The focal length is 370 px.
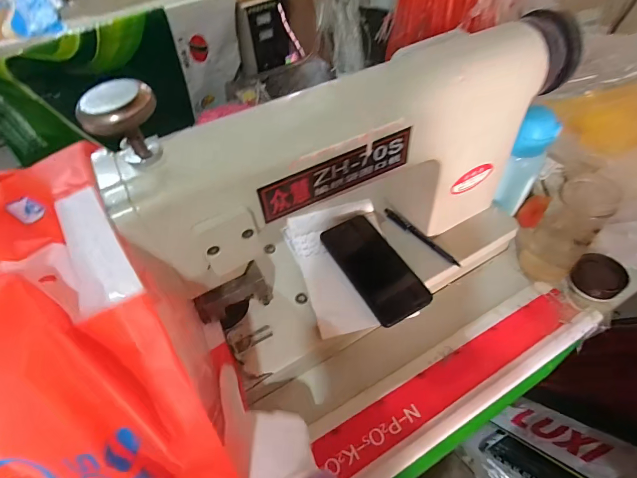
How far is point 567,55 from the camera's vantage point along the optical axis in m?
0.424

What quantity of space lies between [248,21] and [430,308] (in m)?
1.352

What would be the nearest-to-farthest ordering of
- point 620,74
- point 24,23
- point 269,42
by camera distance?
1. point 620,74
2. point 24,23
3. point 269,42

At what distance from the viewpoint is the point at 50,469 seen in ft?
0.978

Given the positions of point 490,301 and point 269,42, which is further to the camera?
point 269,42

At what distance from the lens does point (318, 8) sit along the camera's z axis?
1.407m

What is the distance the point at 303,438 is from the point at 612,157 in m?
0.596

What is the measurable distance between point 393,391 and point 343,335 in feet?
0.314

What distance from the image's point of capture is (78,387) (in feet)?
0.937

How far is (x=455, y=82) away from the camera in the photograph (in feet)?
1.190

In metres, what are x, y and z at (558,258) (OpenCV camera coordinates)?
(0.335, 0.027, 0.509)

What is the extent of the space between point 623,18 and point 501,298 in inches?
23.56

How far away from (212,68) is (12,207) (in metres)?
1.334

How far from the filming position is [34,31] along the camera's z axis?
1.149 m

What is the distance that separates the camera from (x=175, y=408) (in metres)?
0.264

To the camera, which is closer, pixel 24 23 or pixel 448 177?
pixel 448 177

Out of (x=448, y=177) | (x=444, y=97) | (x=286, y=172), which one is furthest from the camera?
(x=448, y=177)

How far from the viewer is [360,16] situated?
1.240m

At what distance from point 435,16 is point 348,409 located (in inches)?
34.22

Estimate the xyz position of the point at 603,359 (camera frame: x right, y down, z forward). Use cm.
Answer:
(73.5, 31.2, 93.3)

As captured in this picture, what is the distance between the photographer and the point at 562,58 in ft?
1.403

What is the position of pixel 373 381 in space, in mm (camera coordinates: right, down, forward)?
(69, 181, 460)

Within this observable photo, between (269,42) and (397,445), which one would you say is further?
(269,42)
